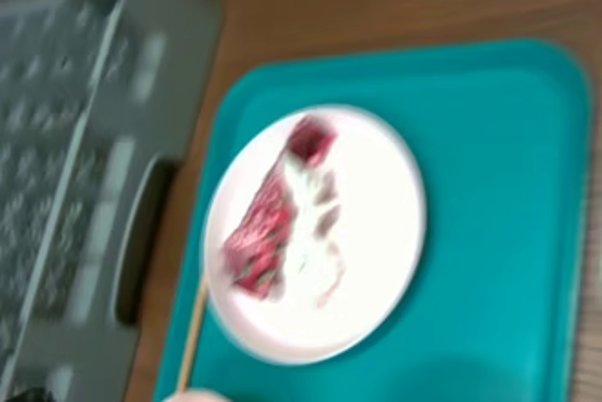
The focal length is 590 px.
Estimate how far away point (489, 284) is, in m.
0.370
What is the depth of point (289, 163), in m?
0.446
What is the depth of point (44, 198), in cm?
58.7
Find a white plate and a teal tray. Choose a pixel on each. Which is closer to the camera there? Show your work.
White plate: at (287, 329), depth ≈ 42.3 cm
Teal tray: at (466, 357), depth ≈ 36.5 cm
Compare the depths: 36.5 < 42.3
Closer to the camera: teal tray
